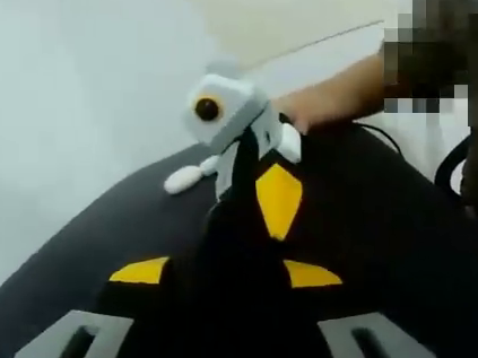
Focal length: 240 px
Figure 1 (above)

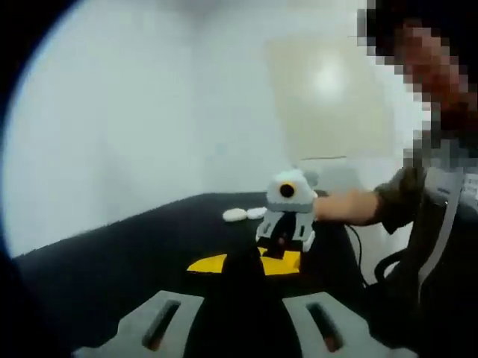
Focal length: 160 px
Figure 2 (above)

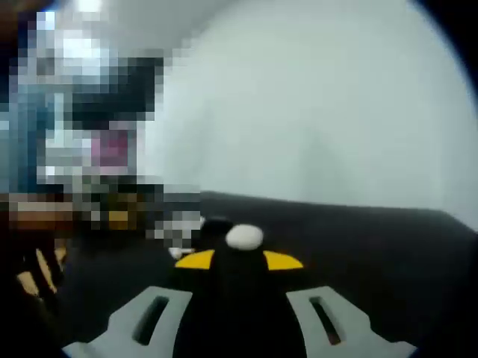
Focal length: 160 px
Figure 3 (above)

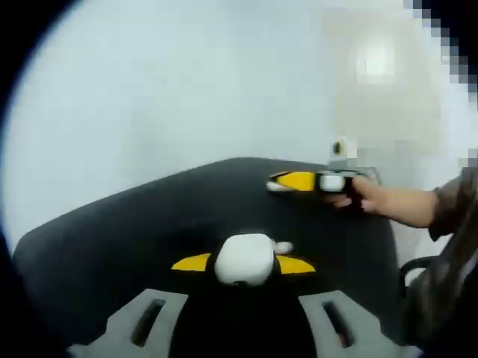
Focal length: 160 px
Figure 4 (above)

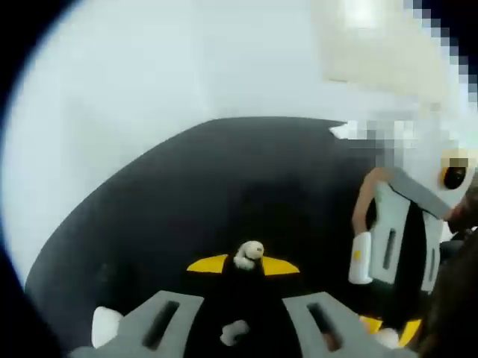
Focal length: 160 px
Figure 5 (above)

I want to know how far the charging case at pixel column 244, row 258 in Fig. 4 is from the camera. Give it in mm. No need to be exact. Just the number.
98
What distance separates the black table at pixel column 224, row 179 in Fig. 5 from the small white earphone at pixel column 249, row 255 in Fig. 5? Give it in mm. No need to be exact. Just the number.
143
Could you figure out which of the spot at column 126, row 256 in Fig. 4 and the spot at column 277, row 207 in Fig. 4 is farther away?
spot at column 277, row 207 in Fig. 4
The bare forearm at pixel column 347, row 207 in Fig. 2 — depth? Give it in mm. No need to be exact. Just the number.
290
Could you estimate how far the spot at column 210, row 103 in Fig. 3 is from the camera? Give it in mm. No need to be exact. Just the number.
862
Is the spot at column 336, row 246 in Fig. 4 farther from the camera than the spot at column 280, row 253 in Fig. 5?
Yes.
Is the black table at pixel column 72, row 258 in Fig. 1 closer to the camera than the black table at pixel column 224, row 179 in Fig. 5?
No.
